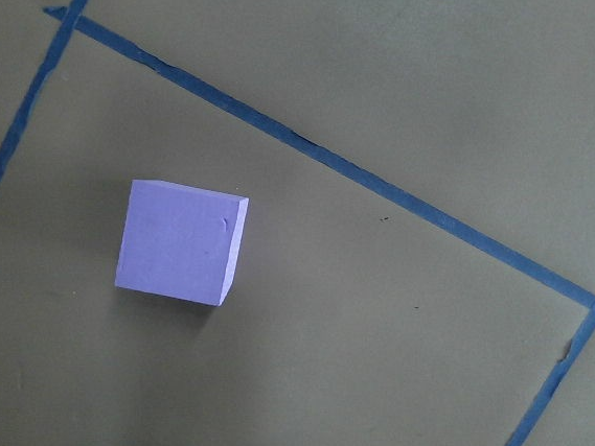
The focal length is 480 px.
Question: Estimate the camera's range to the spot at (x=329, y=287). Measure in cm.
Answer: Approx. 32.7 cm.

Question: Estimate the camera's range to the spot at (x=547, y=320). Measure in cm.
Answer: Approx. 33.2 cm.

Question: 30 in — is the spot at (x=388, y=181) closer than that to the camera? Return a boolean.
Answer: True

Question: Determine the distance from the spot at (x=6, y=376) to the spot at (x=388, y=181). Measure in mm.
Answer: Approx. 294 mm.

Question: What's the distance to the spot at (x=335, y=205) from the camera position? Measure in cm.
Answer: Approx. 32.2 cm.

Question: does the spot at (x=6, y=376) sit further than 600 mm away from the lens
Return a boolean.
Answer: False

